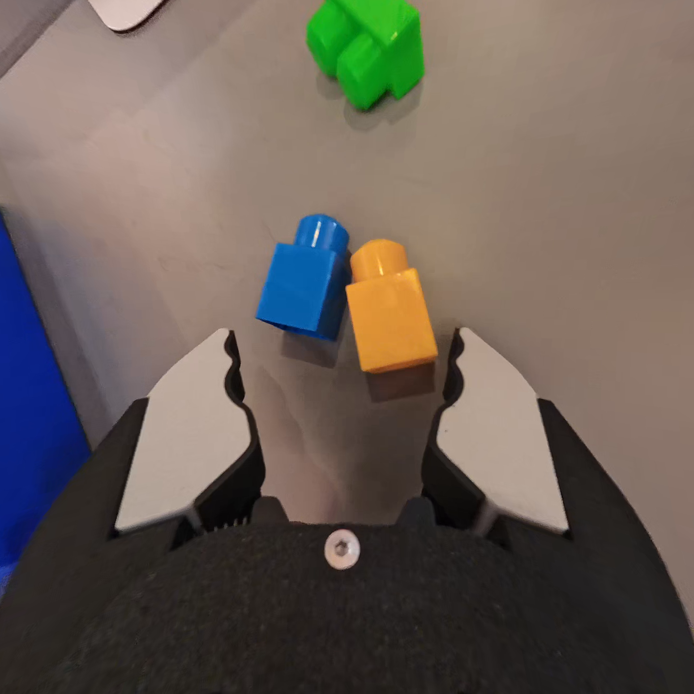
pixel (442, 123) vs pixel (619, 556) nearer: pixel (619, 556)
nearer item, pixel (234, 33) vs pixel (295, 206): pixel (295, 206)
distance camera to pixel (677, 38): 5.4 in
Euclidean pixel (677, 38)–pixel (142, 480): 10.8 in
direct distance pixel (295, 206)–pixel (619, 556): 7.5 in
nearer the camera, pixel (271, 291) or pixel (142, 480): pixel (142, 480)
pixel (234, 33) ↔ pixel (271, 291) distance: 8.3 in
